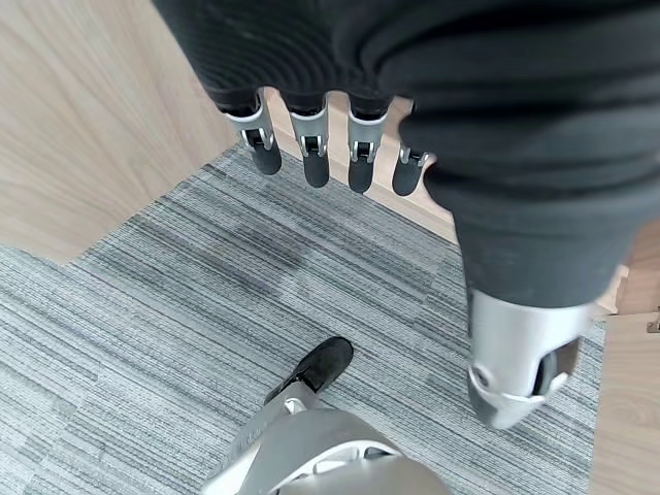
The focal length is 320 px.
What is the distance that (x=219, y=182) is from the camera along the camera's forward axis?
0.639 metres

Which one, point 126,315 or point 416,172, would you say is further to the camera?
point 126,315

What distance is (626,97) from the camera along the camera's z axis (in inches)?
1.61

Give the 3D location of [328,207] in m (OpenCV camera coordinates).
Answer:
(-0.016, -0.117, 0.654)

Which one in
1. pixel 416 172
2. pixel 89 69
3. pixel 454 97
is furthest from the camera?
pixel 89 69

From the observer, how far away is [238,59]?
0.243 feet

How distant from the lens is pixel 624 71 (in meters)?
0.040

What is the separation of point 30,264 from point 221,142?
0.396m

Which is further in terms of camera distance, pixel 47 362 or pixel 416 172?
pixel 47 362

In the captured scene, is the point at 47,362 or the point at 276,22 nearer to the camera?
the point at 276,22

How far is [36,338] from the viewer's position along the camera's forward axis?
0.540 meters

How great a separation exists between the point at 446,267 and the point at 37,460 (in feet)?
2.526

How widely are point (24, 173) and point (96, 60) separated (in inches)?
6.21

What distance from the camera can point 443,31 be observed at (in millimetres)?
46

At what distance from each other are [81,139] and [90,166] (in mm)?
46

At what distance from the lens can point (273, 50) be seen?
2.68 inches

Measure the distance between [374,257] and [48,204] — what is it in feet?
1.670

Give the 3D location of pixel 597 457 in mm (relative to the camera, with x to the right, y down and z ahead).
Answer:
(462, 340, 564)

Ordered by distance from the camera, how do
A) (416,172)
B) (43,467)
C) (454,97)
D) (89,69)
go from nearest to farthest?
(454,97)
(416,172)
(89,69)
(43,467)

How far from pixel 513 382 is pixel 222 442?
0.585m

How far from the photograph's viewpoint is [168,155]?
527 millimetres

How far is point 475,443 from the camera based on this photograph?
1.909 feet

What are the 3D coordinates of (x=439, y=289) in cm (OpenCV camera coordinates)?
(20.6, 4.8, 63.9)
